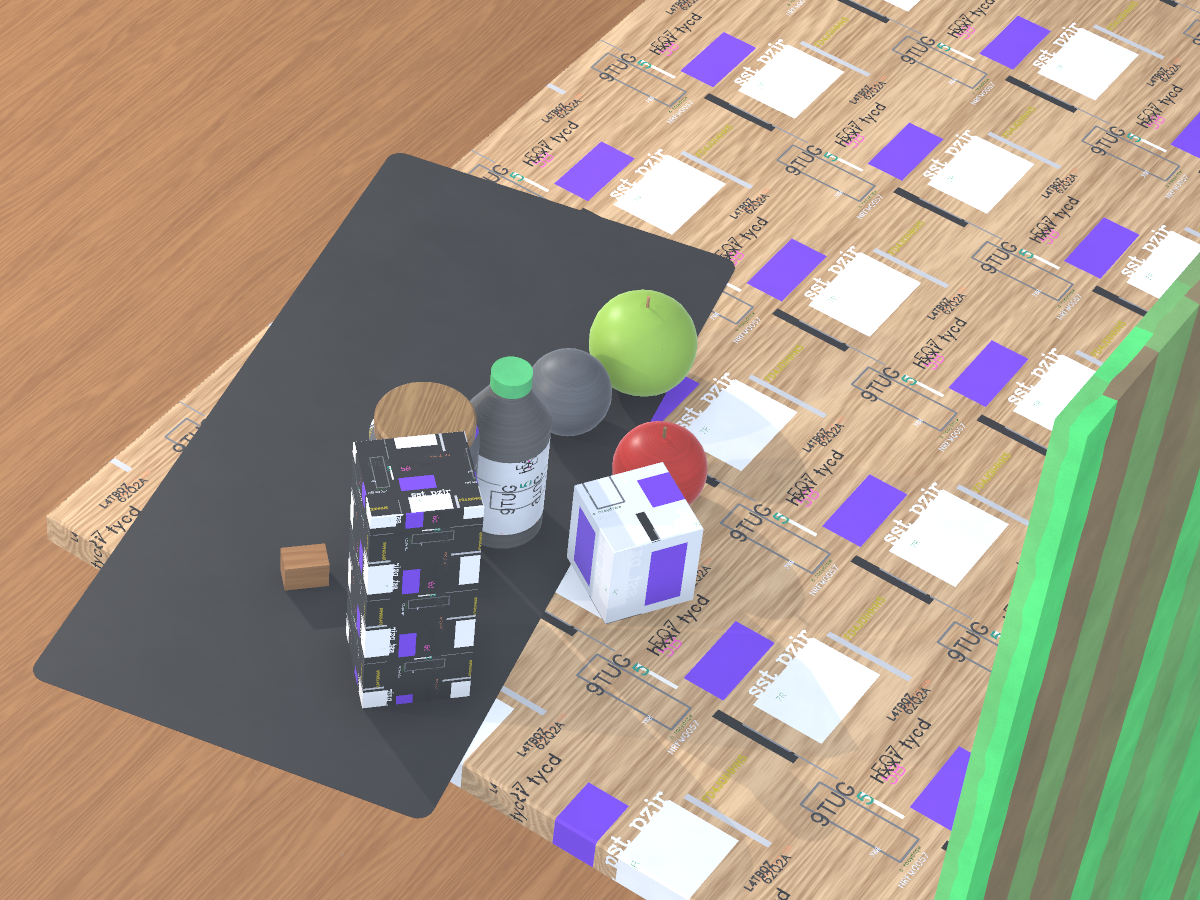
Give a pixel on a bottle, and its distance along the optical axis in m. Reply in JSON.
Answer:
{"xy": [512, 454], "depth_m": 2.385}

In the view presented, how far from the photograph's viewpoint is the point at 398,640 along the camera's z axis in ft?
7.529

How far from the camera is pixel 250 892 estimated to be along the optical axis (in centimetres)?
296.1

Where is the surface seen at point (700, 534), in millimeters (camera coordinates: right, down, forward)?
(72, 60, 2384)

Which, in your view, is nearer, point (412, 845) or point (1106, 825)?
point (1106, 825)

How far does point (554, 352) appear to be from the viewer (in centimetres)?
251.8

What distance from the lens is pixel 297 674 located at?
2.357 m

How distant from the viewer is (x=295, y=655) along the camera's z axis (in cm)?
236.9

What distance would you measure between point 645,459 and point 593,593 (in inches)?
4.27

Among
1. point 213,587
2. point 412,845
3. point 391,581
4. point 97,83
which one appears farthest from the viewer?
point 97,83

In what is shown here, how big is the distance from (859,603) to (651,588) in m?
0.160

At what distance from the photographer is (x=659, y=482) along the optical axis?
2.408m

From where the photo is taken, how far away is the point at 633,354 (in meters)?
2.526

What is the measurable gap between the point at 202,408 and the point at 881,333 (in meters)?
0.543

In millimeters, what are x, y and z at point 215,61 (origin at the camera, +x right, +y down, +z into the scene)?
(-434, -438, 3756)

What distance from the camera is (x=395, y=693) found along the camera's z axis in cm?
233.5

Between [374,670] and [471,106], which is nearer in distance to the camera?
[374,670]

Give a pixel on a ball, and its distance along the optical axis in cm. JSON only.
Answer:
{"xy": [572, 390], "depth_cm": 249.5}

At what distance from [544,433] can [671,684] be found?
201 mm
